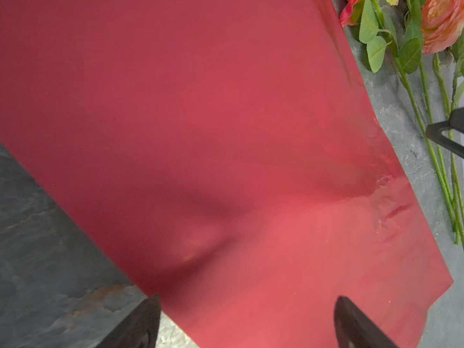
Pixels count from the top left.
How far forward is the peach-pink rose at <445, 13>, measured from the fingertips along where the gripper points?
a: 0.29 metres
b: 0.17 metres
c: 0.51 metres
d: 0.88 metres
a
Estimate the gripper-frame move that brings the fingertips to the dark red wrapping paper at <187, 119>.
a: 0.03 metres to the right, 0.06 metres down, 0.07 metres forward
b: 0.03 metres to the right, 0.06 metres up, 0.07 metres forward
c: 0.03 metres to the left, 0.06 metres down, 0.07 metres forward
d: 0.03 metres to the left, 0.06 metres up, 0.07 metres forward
d
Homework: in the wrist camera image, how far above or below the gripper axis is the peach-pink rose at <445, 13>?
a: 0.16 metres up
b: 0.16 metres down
a
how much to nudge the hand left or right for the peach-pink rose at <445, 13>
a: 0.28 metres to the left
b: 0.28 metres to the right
b
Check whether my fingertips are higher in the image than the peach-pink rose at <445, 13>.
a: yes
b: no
b
